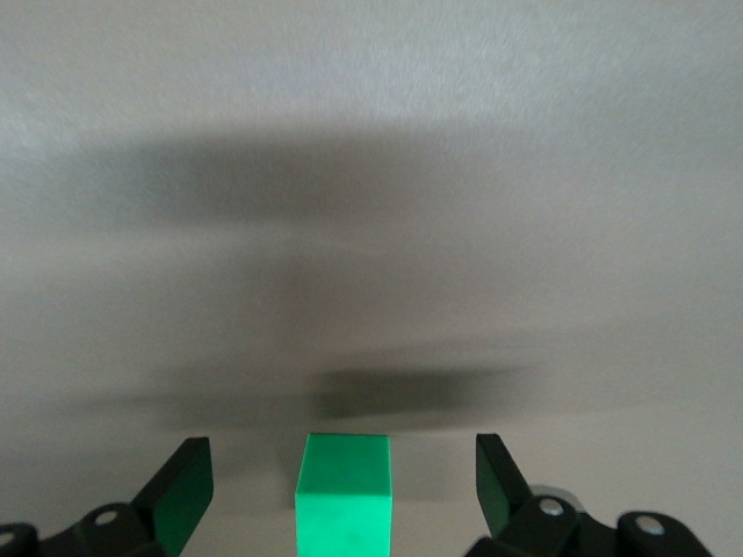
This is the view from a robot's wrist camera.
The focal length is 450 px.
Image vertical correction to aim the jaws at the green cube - down
